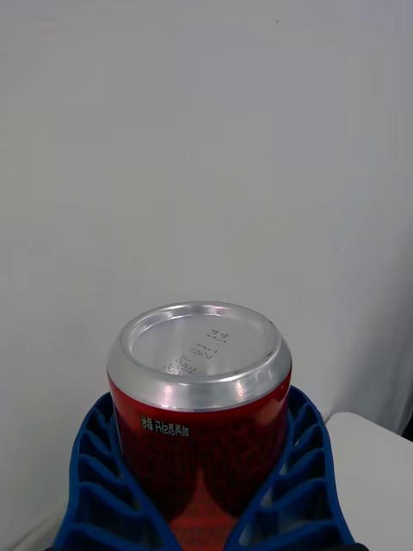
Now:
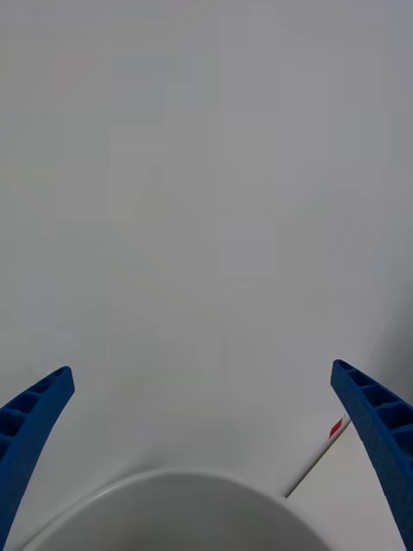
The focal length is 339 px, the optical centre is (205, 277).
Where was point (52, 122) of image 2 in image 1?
[17, 152]
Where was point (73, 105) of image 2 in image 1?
[38, 134]
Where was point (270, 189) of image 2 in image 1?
[242, 202]
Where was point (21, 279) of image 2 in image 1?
out of view
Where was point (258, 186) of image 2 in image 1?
[230, 200]
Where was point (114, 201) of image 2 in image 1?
[83, 224]
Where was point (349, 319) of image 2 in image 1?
[327, 321]
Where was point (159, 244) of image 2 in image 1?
[131, 262]
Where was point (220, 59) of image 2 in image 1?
[188, 80]
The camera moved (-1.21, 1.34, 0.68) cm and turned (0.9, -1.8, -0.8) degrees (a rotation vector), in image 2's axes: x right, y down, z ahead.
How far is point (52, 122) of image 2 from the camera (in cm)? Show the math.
Match in image 1: (17, 152)
Lens distortion: small
Without the rotation = (17, 152) rotated by (-0.9, 1.8, 0.8) degrees = (33, 158)
Shift in y = 158 - 122 = 36 px
Pixels from centre = 158 - 277 = -119 px
Depth = (focal length × move down - pixels from centre × move ahead) / shift = (339 × 1.34 - (-119) × 0.68) / 36 = (454.26 - (-80.92)) / 36 = 535.18 / 36 = 14.9 cm
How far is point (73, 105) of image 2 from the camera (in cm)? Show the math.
Match in image 1: (38, 134)
Lens distortion: small
Without the rotation = (38, 134) rotated by (-0.9, 1.8, 0.8) degrees = (54, 140)
Shift in y = 140 - 105 = 35 px
Pixels from centre = 140 - 277 = -137 px
Depth = (focal length × move down - pixels from centre × move ahead) / shift = (339 × 1.34 - (-137) × 0.68) / 35 = (454.26 - (-93.16)) / 35 = 547.42 / 35 = 15.6 cm
